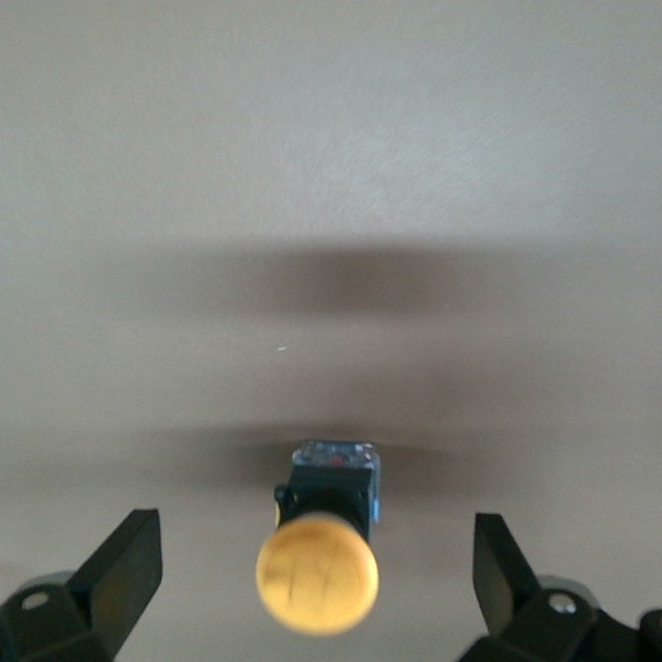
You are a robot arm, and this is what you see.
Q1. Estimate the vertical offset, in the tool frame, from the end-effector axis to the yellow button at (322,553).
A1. down 0.7 cm

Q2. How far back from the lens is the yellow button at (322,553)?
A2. ~16.1 cm

